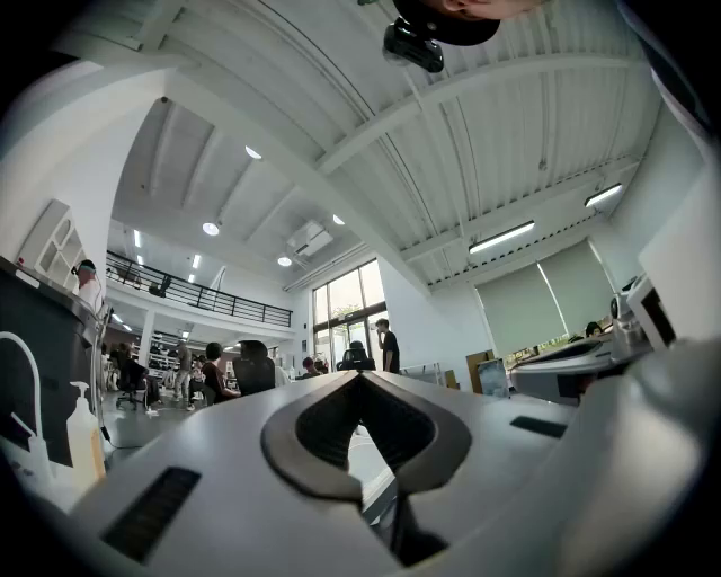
The actual distance between the spot at 301,211 and the spot at 473,205 is close to 5.27 metres.
The actual distance between the spot at 329,144 and the spot at 410,188 is close to 1.01 metres.
The actual distance between the spot at 412,157 and the spot at 283,285 is close to 7.34 metres.
From where the picture was taken, the spot at 412,157 is about 1.43 metres away.
For the spot at 283,285 versus the spot at 481,347, the deeper object is the spot at 283,285.
